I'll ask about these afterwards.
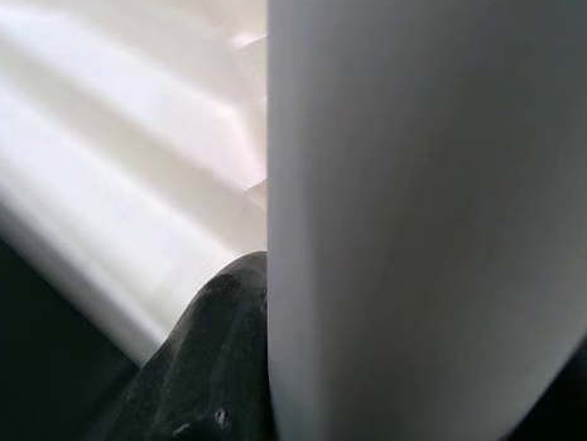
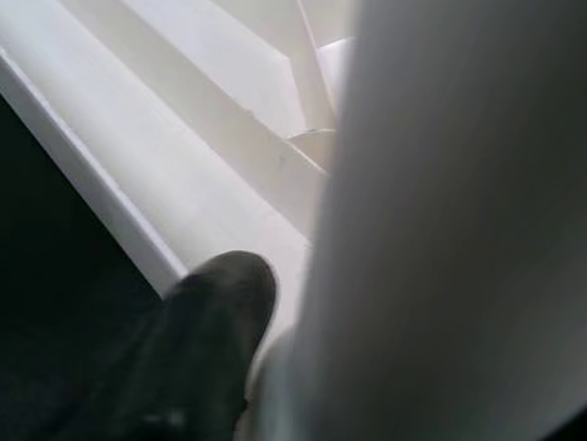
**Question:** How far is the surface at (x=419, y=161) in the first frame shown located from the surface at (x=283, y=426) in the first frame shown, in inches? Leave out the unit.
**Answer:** 1.5

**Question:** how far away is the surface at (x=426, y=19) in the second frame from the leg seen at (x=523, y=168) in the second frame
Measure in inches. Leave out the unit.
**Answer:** 1.2

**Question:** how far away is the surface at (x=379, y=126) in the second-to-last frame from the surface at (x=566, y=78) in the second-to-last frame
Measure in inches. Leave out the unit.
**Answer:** 0.8

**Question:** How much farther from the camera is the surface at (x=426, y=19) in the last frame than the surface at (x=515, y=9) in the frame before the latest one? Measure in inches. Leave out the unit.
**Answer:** 0.9

